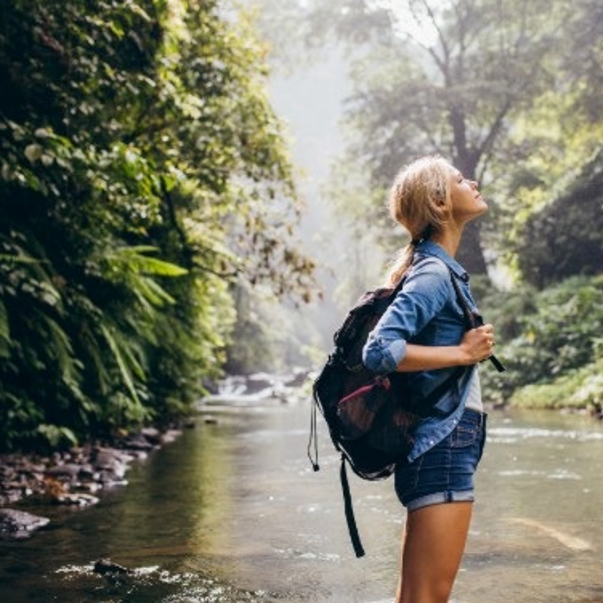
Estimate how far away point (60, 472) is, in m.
6.92
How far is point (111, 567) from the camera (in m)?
3.94
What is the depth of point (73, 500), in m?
5.87
